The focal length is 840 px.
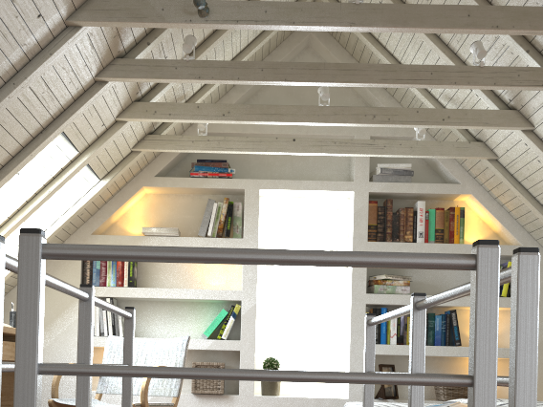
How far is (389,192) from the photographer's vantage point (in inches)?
217

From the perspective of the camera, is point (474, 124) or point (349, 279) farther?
point (349, 279)

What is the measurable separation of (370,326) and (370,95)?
3.09m

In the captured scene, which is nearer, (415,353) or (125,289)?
(415,353)

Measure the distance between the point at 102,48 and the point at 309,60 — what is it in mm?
2452

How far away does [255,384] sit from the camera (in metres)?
5.44

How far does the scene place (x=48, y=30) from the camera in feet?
10.3

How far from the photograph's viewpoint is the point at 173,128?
529cm

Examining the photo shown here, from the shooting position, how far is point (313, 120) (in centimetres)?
440

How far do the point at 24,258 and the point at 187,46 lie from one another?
2760mm

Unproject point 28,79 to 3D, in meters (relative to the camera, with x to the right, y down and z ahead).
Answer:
(-0.91, -0.45, 3.21)

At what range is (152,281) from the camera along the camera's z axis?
18.2ft

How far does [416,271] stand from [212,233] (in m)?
1.37

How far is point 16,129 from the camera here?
3.56 metres

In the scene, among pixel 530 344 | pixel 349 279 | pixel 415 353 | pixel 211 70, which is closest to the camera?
pixel 530 344

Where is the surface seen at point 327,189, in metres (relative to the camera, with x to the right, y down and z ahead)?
(0.35, -0.08, 5.50)

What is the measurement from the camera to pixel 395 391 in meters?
5.29

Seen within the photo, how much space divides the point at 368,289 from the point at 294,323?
0.55 metres

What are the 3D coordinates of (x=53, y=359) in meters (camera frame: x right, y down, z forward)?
(-1.39, 0.98, 5.23)

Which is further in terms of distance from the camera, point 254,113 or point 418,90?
point 418,90

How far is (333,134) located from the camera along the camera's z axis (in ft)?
18.3

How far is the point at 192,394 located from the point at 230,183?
53.9 inches

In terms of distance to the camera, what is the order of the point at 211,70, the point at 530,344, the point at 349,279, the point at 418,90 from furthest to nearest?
the point at 349,279 > the point at 418,90 > the point at 211,70 > the point at 530,344
